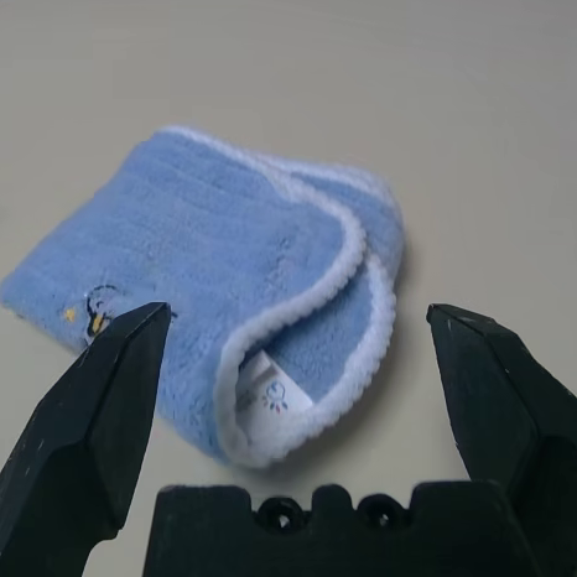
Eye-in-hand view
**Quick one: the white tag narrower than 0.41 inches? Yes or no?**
No

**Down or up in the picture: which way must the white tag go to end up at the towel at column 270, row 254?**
up

